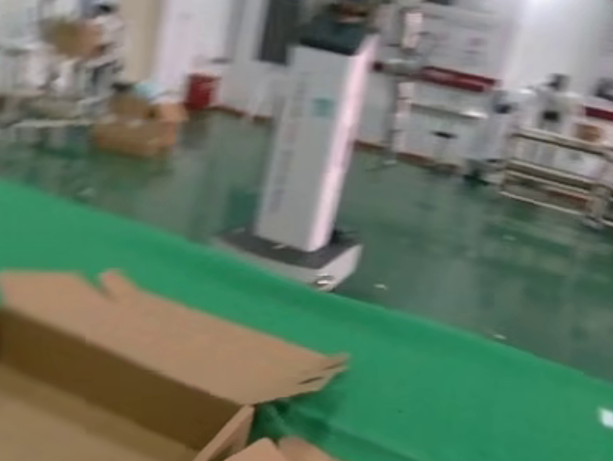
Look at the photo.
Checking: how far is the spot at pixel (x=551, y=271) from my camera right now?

Around 4.15 meters

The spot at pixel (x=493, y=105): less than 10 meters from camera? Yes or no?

Yes

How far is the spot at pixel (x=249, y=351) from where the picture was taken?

Around 0.62 meters

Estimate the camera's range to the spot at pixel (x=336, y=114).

Around 2.51 meters

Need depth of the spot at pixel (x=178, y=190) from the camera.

Around 4.35 meters

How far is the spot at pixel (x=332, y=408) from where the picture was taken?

Around 0.56 meters

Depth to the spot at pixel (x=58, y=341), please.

Around 0.49 meters

